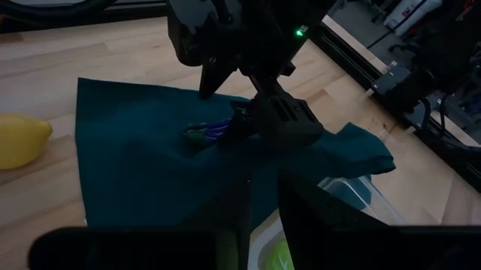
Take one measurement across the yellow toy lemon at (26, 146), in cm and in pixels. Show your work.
Actual size ~ 3.9 cm
Opposite edges: (26, 116), (26, 163)
Size in the image = 163 - 116 = 47 px
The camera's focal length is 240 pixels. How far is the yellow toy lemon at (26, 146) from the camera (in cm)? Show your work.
Distance = focal length * actual size / size in the image = 240 * 3.9 / 47 = 19.9 cm
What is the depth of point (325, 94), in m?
0.45
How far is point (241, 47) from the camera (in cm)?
17.3
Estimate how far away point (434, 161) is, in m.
0.46
